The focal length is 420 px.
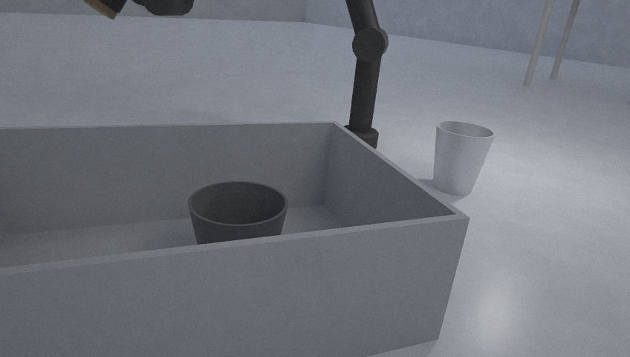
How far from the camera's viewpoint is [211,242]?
14.03 inches

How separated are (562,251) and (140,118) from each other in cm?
79.4

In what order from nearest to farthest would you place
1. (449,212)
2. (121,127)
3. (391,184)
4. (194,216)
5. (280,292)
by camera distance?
(280,292) → (449,212) → (194,216) → (391,184) → (121,127)

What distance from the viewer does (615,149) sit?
961 millimetres

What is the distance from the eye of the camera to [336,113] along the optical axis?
41.53 inches

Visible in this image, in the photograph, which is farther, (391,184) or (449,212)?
(391,184)

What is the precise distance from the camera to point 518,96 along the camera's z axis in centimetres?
150.5

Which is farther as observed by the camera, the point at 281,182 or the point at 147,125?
the point at 281,182

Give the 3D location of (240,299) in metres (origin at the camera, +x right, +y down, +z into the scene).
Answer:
(-0.048, 0.078, 0.269)

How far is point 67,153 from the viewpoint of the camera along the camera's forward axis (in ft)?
1.419

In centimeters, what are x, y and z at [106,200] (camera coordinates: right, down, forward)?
(-23.3, 2.5, 46.6)

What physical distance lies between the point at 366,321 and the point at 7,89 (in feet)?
3.555

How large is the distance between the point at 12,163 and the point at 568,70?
2794mm

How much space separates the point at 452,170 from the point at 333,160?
207 millimetres

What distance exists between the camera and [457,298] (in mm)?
414

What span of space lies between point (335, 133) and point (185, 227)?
0.213 m

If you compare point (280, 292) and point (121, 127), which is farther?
point (121, 127)

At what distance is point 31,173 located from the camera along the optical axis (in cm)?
42.8

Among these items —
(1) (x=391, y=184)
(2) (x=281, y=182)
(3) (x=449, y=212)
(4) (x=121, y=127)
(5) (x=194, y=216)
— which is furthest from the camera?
(2) (x=281, y=182)

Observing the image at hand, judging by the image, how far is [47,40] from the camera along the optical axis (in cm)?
179.7

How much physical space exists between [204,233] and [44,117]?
26.29 inches

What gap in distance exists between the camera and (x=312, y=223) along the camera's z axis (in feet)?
1.713

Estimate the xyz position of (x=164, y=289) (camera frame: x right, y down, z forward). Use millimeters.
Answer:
(-89, 66, 246)
